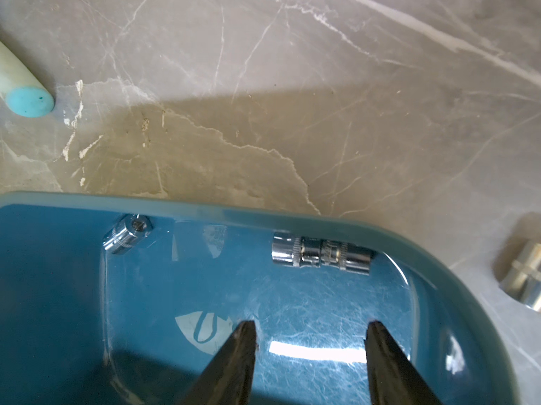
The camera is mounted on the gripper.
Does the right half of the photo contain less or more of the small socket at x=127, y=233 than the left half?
Less
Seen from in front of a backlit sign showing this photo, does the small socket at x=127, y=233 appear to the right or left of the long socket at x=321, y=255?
Left
